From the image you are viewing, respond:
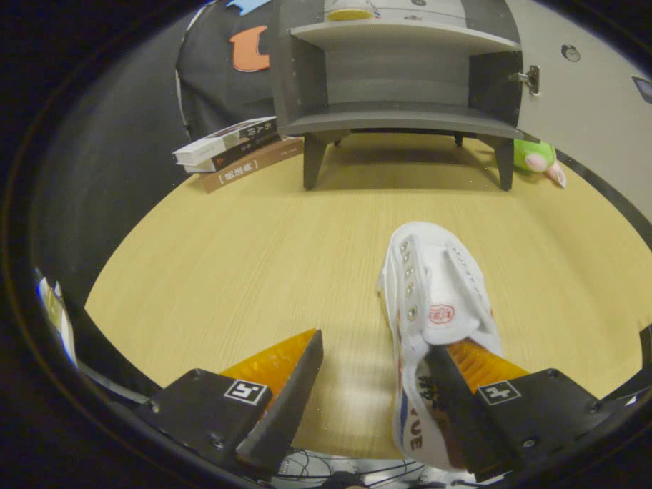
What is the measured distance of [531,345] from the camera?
0.397ft

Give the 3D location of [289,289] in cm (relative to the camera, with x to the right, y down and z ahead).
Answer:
(-3.7, 5.0, 22.6)

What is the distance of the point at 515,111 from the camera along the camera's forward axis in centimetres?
20.8

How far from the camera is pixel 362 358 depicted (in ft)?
0.521

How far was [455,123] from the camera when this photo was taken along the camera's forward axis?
9.49 inches

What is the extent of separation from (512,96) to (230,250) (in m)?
0.498

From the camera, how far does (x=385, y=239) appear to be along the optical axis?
0.858 feet

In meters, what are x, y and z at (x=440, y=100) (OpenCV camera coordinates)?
(0.250, -0.405, 0.410)

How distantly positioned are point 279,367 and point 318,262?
0.154 m

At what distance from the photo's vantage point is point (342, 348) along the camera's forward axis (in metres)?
0.169

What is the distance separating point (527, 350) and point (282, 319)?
0.714 feet

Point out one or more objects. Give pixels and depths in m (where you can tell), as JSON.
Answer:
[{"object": "white canvas shoe", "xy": [432, 304]}, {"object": "desk", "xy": [250, 269], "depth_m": 0.257}, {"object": "open cabinet", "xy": [400, 91], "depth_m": 0.420}]

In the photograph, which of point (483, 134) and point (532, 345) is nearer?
point (532, 345)

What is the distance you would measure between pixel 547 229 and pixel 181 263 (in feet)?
1.731

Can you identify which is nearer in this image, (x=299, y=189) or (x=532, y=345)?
(x=532, y=345)

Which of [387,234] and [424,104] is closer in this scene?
[387,234]

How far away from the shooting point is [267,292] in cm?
22.6

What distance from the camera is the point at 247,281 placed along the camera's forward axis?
24.3 cm
